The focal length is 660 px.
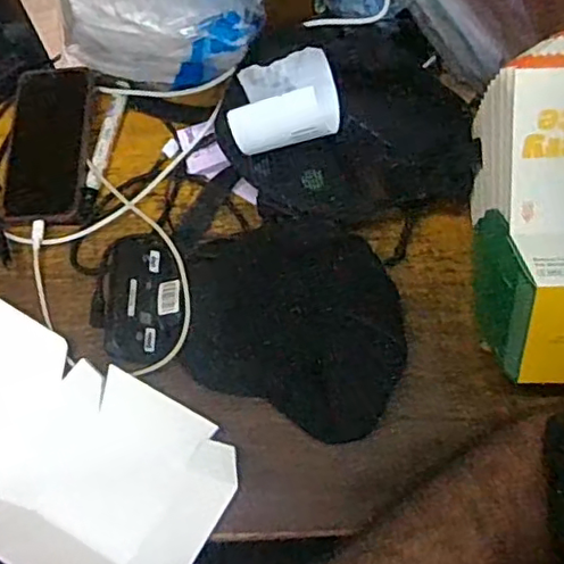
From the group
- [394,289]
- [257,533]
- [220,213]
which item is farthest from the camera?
[220,213]

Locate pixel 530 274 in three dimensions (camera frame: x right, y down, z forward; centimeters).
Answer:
(16.5, -0.5, 43.5)

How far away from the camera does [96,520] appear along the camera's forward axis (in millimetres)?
528

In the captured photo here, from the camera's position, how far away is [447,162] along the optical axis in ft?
2.028

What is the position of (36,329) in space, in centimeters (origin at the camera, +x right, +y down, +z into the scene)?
(-21.3, 4.2, 57.9)

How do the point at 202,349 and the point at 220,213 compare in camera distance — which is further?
the point at 220,213

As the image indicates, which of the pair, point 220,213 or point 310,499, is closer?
point 310,499

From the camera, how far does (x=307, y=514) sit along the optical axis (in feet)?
1.733

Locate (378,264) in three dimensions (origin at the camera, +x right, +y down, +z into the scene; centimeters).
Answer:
(8.5, -1.5, 58.2)

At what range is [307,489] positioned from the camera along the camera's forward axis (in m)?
0.537

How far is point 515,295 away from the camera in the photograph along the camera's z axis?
0.449 meters

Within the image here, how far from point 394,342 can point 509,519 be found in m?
0.206

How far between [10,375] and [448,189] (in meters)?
0.425

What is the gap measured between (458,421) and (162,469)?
0.249m

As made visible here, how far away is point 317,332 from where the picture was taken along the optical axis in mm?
579

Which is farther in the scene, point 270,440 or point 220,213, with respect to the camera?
point 220,213

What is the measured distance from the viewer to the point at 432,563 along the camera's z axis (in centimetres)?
36.8

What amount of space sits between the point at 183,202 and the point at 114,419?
0.216 meters

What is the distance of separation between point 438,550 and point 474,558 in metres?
0.025

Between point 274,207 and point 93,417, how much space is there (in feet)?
0.787

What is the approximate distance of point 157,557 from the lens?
20.10 inches

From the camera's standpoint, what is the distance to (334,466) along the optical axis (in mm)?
543

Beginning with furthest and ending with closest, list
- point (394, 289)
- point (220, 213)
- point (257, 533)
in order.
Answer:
point (220, 213) → point (394, 289) → point (257, 533)
